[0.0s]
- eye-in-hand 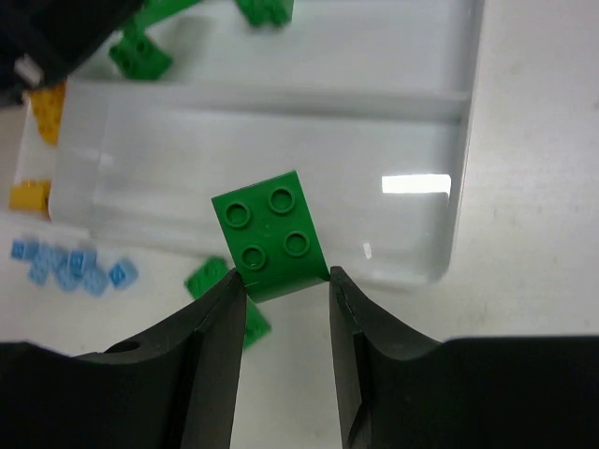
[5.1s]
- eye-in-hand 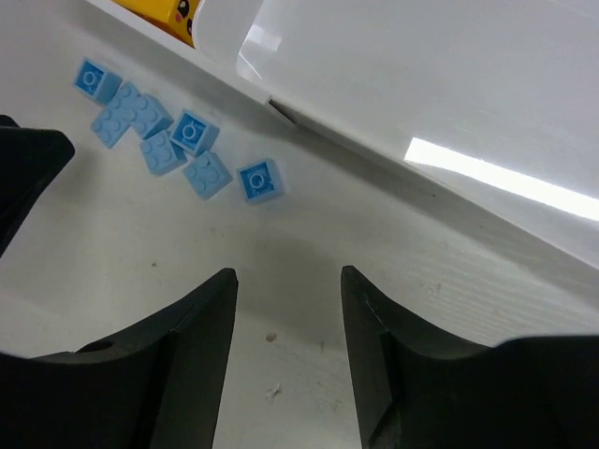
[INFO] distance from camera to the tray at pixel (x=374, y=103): 16 cm.
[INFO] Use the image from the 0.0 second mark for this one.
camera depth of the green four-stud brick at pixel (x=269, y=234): 13 cm.
